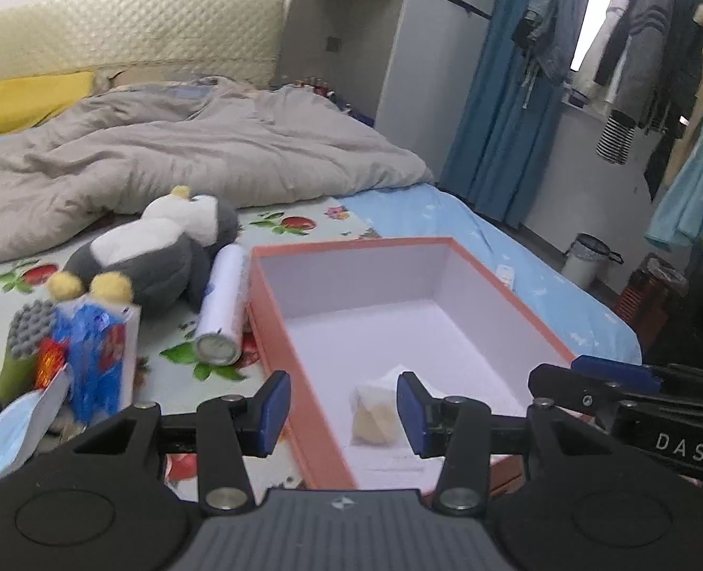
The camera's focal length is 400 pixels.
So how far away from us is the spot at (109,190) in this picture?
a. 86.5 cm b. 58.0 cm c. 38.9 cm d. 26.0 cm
b
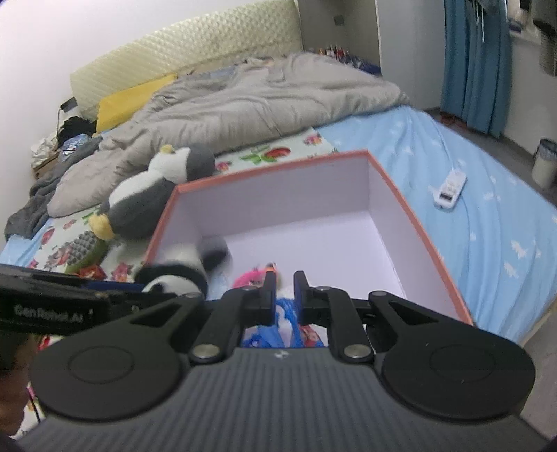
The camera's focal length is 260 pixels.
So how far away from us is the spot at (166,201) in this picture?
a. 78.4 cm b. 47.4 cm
b
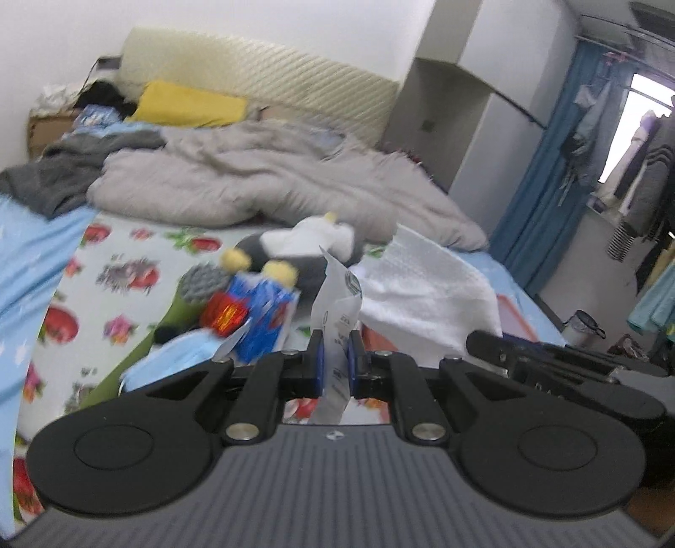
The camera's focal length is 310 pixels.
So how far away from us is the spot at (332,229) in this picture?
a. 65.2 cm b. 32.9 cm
a
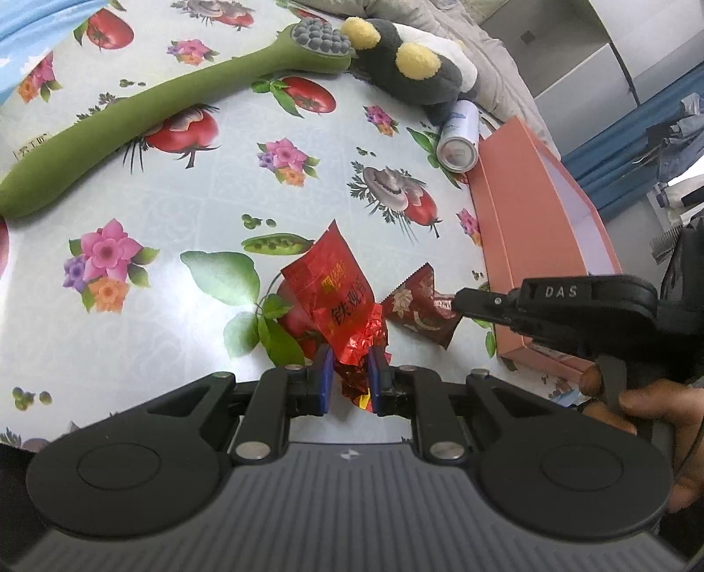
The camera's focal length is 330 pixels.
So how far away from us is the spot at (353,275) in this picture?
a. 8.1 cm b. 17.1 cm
b
